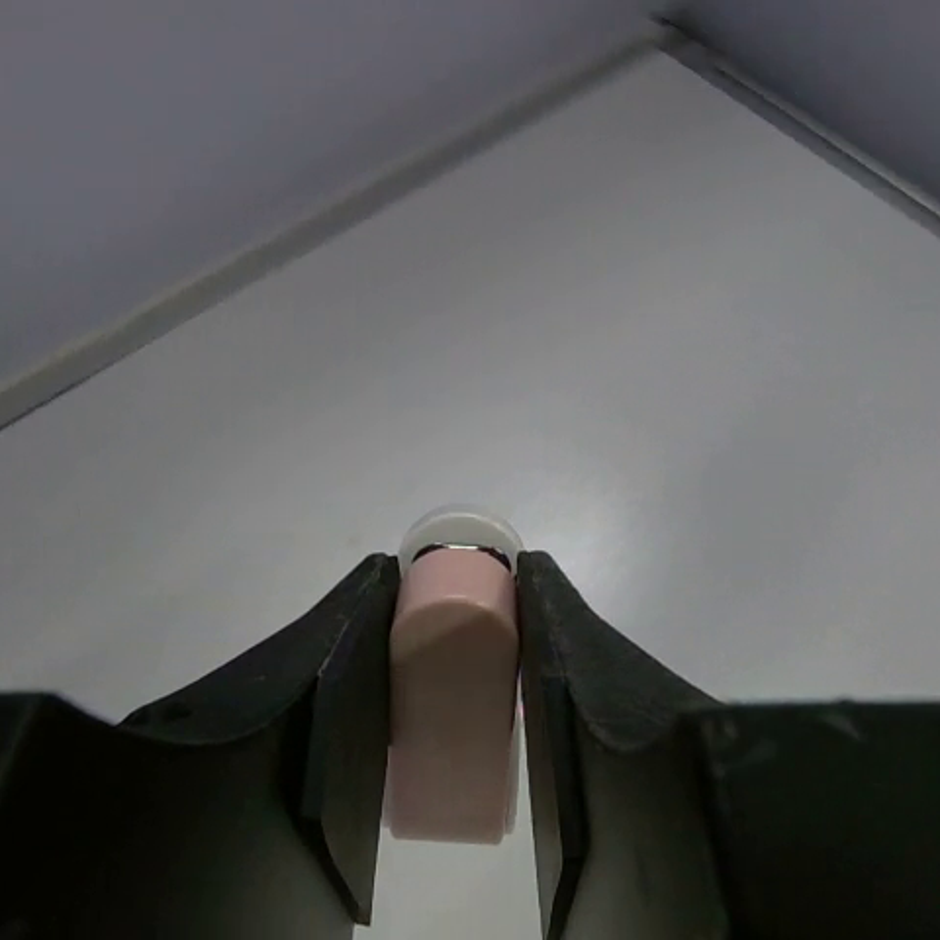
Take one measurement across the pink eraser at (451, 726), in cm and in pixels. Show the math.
Actual size ~ 5.2 cm
Endpoints: (449, 840), (456, 546)
Apparent size = sqrt((456 - 449)**2 + (840 - 546)**2) = 294 px
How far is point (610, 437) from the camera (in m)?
0.457
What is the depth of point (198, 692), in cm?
8.1
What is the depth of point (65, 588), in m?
0.407
